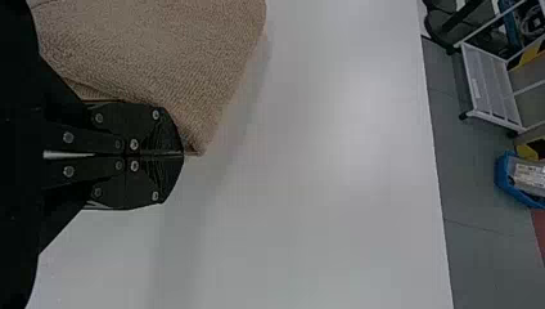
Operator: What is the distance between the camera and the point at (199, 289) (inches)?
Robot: 7.6 in
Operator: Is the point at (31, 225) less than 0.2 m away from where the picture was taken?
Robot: yes
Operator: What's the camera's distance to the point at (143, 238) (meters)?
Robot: 0.194 m
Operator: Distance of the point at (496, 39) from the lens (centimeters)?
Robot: 208.6 cm
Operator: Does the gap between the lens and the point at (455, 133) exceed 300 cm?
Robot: no
